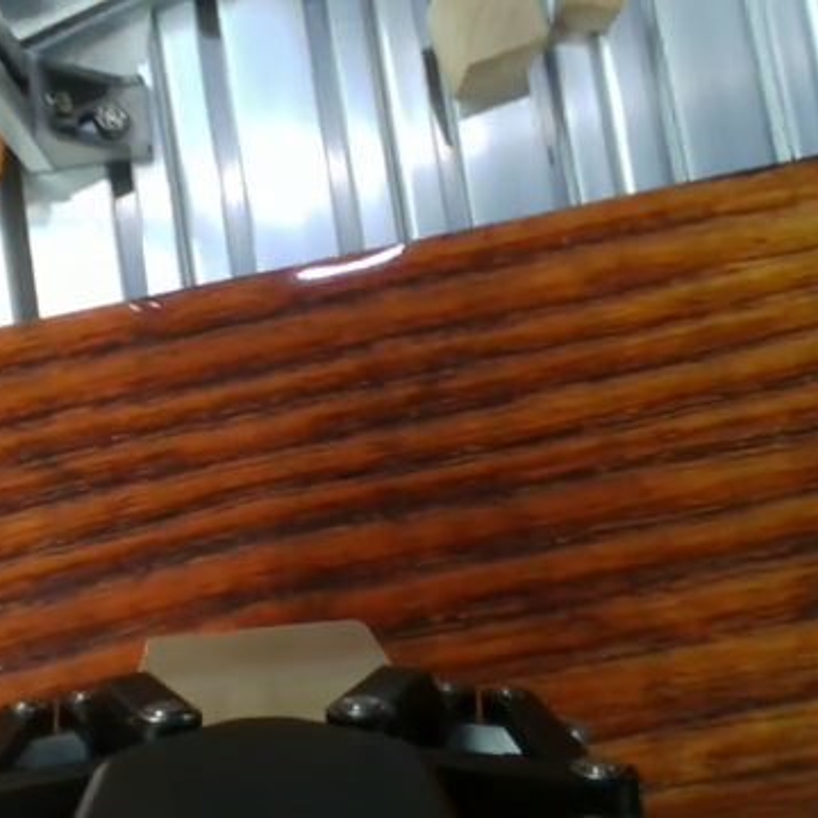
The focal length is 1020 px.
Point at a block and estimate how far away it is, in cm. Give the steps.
Position in the image: (473, 37)
Edge pixels: (437, 54), (539, 54)
Size in the image = 539 - 437 = 102 px
True size ≈ 3.5 cm
Distance = focal length * true size / size in the image = 1020 * 3.5 / 102 = 35.0 cm
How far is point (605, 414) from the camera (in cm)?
36.5
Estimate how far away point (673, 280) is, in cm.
37.0
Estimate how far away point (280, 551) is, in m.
0.361
